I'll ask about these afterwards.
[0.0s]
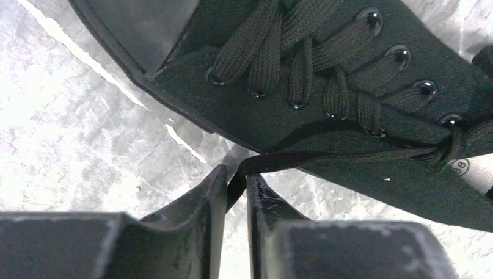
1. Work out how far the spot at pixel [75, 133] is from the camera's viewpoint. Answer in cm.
13.2 cm.
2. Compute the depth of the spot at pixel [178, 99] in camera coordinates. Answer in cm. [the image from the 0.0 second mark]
11.6 cm.
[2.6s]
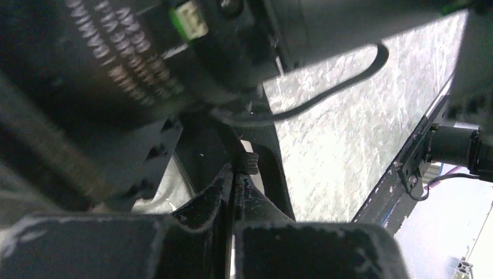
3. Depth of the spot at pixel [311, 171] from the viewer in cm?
30.3 cm.
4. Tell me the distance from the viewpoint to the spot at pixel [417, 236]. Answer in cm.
50.0 cm.
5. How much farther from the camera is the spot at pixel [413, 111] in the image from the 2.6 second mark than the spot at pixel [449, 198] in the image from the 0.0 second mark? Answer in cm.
27.1 cm.
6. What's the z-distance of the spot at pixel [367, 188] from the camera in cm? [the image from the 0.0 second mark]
14.5 cm.
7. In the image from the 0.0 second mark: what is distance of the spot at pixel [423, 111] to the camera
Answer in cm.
13.0 cm.
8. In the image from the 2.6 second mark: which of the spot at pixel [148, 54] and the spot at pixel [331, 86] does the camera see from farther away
The spot at pixel [331, 86].
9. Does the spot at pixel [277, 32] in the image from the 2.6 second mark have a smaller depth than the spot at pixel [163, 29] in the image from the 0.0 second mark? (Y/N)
Y.
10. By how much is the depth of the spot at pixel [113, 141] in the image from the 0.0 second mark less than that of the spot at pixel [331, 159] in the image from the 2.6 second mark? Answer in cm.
18.5 cm.
